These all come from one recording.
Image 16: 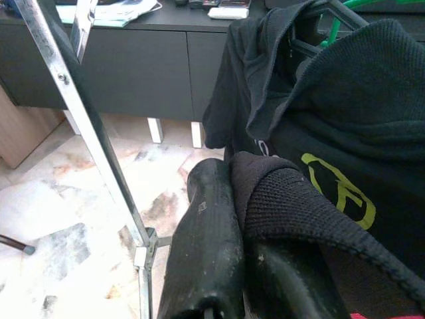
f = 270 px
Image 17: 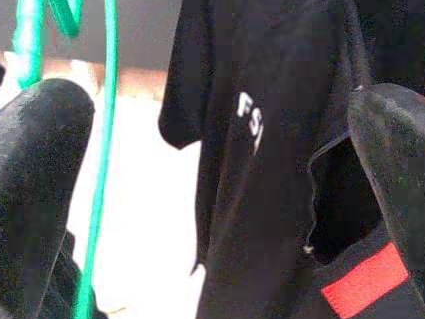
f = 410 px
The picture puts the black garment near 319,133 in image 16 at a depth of 18.1 cm.
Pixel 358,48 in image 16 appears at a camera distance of 12.9 cm.
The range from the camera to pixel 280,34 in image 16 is 18.6 cm.
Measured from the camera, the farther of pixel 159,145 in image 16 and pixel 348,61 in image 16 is pixel 159,145 in image 16.
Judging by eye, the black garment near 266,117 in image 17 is 31.2 cm from the camera.
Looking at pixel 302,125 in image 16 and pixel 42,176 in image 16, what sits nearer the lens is pixel 302,125 in image 16.
